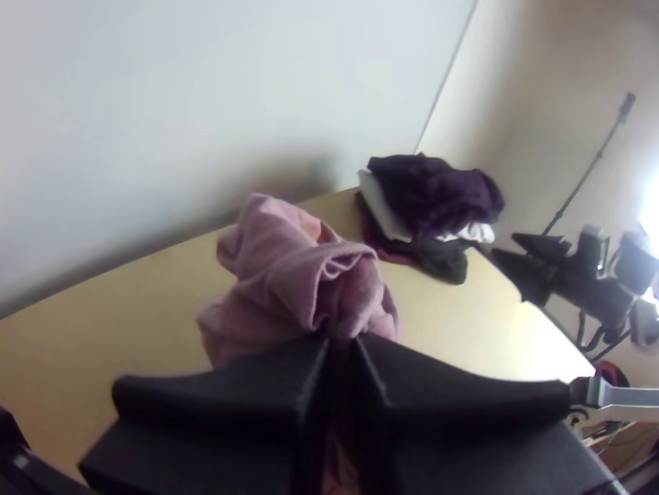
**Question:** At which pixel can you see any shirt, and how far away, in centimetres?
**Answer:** (x=289, y=276), 10 cm

